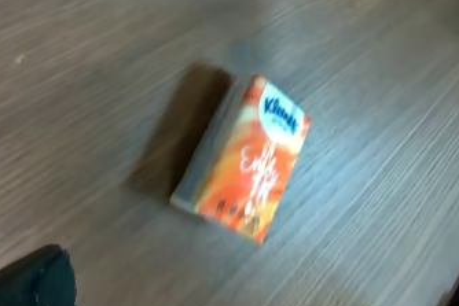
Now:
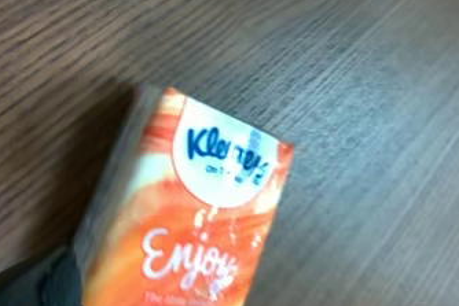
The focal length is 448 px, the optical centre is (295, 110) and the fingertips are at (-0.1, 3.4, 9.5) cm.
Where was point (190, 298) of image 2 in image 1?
[257, 188]
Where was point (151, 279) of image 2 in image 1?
[242, 171]
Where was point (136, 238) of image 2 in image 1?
[239, 148]
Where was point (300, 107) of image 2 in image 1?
[309, 103]
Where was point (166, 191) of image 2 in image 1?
[254, 127]
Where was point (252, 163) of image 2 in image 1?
[291, 122]
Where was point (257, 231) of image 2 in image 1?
[290, 162]
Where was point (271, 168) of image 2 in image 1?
[299, 127]
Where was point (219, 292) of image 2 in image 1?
[269, 190]
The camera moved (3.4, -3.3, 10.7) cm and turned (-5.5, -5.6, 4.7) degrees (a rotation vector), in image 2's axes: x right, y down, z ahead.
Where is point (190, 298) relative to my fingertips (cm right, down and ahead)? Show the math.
Same point in image 1: (257, 188)
Lens distortion: small
With the camera's turn undone = (257, 188) rotated by (5.5, 5.6, -4.7) degrees = (306, 145)
Shift in y = 145 - 298 = -153 px
Pixels from centre = 145 - 110 = 35 px
Depth = (focal length * move down - pixels from centre * move ahead) / shift = (448 * (-3.3) - 35 * 10.7) / (-153) = (-1478.4 - 374.5) / (-153) = -1852.9 / (-153) = 12.1 cm
Right of the camera = (x - centre x) * depth / focal length = (190 - 295) * 12.1 / 448 = -2.8 cm
Down from the camera = (y - centre y) * depth / focal length = (298 - 110) * 12.1 / 448 = 5.1 cm
Offset = (right, down, depth) - fingertips = (-2.8, 5.1, 12.1) - (-0.1, 3.4, 9.5) = (-2.7, 1.7, 2.6) cm
Is that point where the fingertips would close? no
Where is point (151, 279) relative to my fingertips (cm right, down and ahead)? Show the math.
Same point in image 1: (242, 171)
Lens distortion: small
With the camera's turn undone = (242, 171) rotated by (5.5, 5.6, -4.7) degrees = (290, 130)
Shift in y = 130 - 279 = -149 px
Pixels from centre = 130 - 110 = 20 px
Depth = (focal length * move down - pixels from centre * move ahead) / shift = (448 * (-3.3) - 20 * 10.7) / (-149) = (-1478.4 - 214) / (-149) = -1692.4 / (-149) = 11.4 cm
Right of the camera = (x - centre x) * depth / focal length = (151 - 295) * 11.4 / 448 = -3.7 cm
Down from the camera = (y - centre y) * depth / focal length = (279 - 110) * 11.4 / 448 = 4.3 cm
Offset = (right, down, depth) - fingertips = (-3.7, 4.3, 11.4) - (-0.1, 3.4, 9.5) = (-3.6, 0.9, 1.9) cm
Is that point where the fingertips would close? maybe
